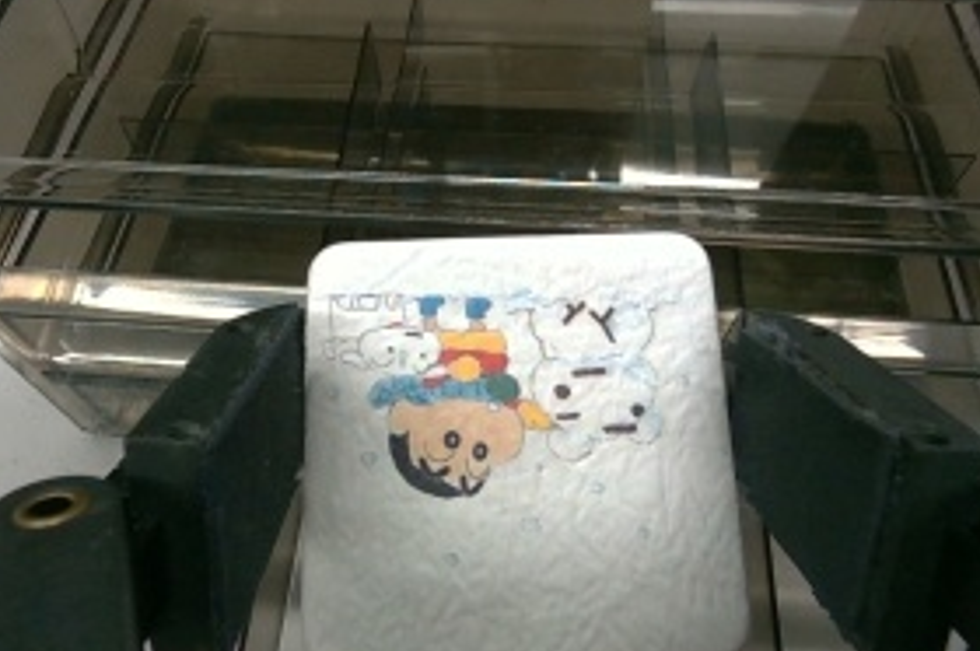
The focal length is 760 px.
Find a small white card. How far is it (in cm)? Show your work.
Position in the image: (523, 453)
Opposite edges: (306, 459), (726, 445)
Size in the image = √((726 − 306)² + (459 − 445)²) = 420 px
True size ≈ 4.8 cm
Distance from the camera = focal length × true size ÷ size in the image = 760 × 4.8 ÷ 420 = 8.7 cm
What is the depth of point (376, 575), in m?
0.08
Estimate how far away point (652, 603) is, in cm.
8.0
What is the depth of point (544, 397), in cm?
8.8
